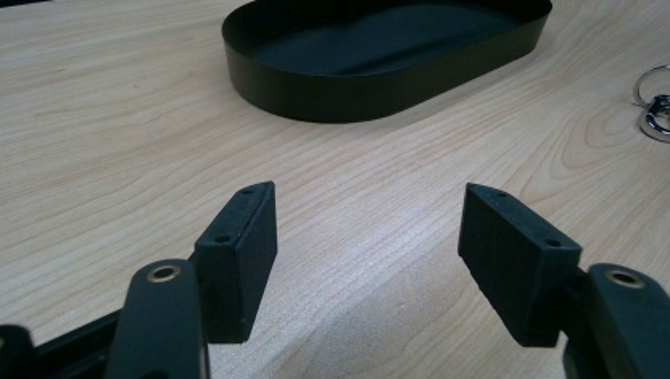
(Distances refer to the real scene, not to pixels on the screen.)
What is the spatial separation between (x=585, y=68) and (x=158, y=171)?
318mm

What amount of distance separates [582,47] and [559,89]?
0.310ft

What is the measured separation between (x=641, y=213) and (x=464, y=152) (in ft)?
0.282

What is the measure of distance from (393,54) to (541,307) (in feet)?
0.819

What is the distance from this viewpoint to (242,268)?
7.2cm

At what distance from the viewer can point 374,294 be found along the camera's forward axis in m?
0.134

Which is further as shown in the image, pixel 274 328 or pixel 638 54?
pixel 638 54

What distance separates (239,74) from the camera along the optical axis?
0.717 feet

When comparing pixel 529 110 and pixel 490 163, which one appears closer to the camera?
pixel 490 163

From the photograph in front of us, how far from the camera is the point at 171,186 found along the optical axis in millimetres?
172

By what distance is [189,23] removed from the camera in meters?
0.326

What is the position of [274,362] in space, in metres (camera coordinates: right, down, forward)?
(-0.020, 0.057, 0.115)

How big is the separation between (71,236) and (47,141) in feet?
0.270

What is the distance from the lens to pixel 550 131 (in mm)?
213

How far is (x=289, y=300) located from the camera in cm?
13.1

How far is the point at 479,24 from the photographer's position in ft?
1.093

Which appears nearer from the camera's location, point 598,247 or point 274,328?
point 274,328

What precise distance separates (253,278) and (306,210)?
3.31 inches

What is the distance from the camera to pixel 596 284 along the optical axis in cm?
6.1

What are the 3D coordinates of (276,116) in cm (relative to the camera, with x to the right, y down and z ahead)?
(-3.6, -4.5, 21.7)

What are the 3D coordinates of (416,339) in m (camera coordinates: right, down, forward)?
(0.028, 0.052, 0.121)

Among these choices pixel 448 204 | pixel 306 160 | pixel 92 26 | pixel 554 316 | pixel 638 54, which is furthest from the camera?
pixel 92 26

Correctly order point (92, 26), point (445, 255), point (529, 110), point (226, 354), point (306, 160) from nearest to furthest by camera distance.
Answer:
point (226, 354) → point (445, 255) → point (306, 160) → point (529, 110) → point (92, 26)
